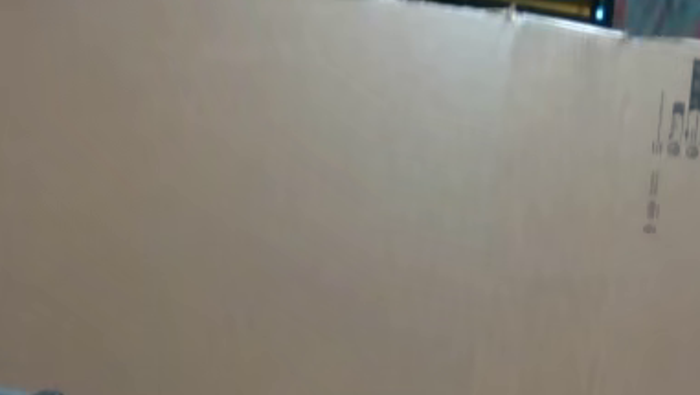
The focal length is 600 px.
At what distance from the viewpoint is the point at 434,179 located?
696 mm

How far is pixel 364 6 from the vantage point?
0.722 meters

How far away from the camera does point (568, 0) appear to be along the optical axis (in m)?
2.378

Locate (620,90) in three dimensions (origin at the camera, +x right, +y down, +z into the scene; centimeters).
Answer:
(33.0, -13.0, 71.1)

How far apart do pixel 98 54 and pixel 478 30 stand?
45.1cm

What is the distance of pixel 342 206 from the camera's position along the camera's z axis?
0.692 meters

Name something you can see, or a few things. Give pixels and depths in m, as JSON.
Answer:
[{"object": "cardboard wall", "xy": [340, 212], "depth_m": 0.691}]

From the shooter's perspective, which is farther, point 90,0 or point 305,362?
point 90,0

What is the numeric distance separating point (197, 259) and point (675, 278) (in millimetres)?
559

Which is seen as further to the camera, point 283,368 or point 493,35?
point 493,35

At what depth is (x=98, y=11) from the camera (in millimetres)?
723

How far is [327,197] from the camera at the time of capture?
2.274 ft

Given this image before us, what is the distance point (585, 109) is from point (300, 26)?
1.168ft

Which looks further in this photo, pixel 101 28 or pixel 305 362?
pixel 101 28

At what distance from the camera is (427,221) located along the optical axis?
2.262 ft

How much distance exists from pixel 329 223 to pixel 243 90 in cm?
18.6

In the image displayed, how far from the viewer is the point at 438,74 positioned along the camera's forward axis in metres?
0.712

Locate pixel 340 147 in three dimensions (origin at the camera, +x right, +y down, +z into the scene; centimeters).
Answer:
(-1.0, -5.8, 70.0)
